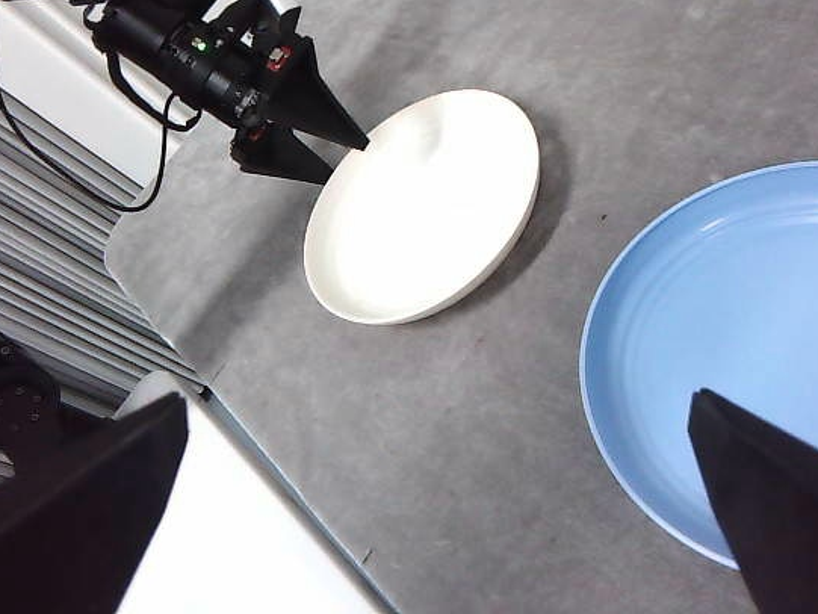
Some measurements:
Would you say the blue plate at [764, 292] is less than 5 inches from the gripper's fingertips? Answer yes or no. no
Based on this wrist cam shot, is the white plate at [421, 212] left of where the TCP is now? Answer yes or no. yes
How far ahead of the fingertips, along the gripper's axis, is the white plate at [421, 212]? 15.0 inches
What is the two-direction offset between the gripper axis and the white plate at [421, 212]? left by 0.5 inches / down by 3.4 inches
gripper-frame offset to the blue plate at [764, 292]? right by 6.3 inches / down by 2.8 inches / forward by 8.0 inches
